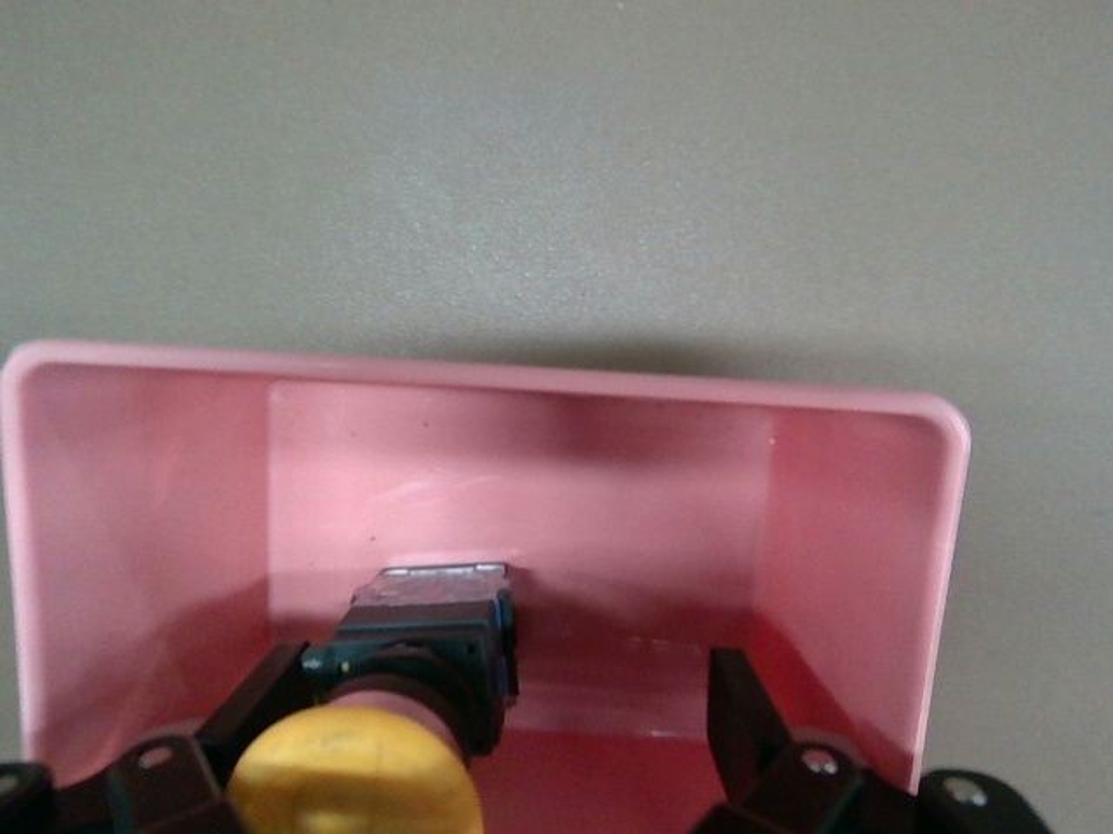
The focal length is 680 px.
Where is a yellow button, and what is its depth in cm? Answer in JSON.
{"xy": [355, 781], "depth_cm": 9.8}
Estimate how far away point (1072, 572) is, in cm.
17.4
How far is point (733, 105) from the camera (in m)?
0.160
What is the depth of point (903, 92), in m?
0.159
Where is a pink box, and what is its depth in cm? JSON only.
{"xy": [870, 523], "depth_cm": 12.7}
